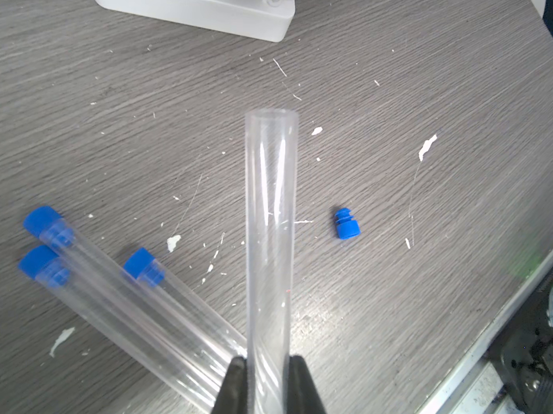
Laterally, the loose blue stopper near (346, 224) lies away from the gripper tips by 6.5 cm to the right.
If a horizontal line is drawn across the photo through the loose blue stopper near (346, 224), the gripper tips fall below it.
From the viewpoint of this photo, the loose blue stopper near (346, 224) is 19.8 cm away.
